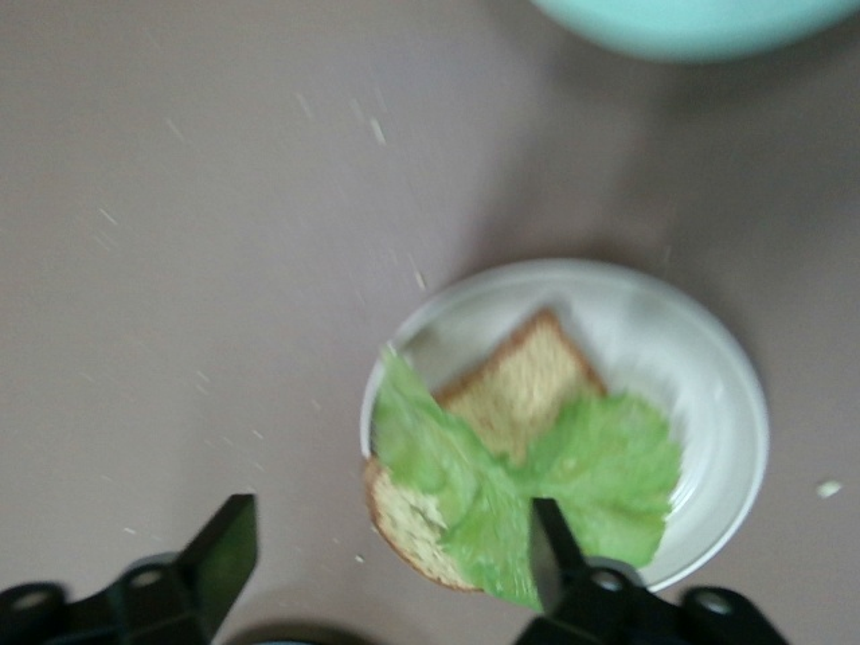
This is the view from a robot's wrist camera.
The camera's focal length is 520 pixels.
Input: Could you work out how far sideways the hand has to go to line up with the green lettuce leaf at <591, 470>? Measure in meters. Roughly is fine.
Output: 0.09 m to the right
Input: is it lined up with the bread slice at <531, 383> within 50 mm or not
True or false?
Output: false
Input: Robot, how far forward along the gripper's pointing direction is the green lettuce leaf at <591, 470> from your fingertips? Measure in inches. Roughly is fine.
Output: about 4 in
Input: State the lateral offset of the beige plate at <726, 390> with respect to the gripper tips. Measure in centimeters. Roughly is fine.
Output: 15 cm to the right
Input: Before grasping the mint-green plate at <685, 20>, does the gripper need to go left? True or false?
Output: false
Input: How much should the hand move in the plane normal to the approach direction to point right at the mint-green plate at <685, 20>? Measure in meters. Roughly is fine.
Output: 0.11 m to the right; 0.17 m up
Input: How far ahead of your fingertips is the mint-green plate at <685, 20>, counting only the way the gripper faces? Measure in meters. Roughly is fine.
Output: about 0.06 m
